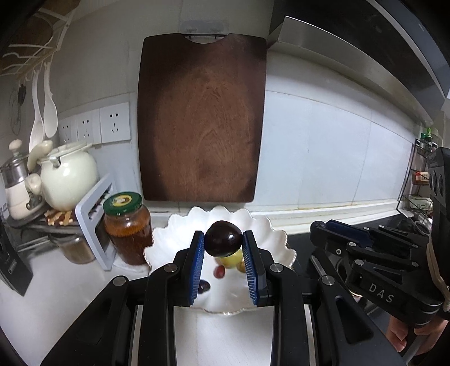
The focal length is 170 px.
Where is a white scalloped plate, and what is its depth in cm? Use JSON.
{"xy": [227, 298], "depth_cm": 26.8}
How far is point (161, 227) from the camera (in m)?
0.443
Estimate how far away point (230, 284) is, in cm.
29.6
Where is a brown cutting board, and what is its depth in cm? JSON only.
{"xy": [200, 95], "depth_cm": 30.6}
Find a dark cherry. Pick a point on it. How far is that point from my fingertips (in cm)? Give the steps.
Where the fingertips would meet: at (222, 236), depth ≈ 13.1 cm
Dark cherry: at (222, 236), depth ≈ 11.8 cm
Forward = object depth - fingertip depth = 11.8 - 13.1 = -1.3 cm
Right of the fingertips ≈ 0.0 cm
Down from the fingertips ≈ -0.3 cm
Distance = √(forward² + right² + down²) = √((-1.3)² + 0.0² + (-0.3)²) = 1.3 cm
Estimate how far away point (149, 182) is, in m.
0.374
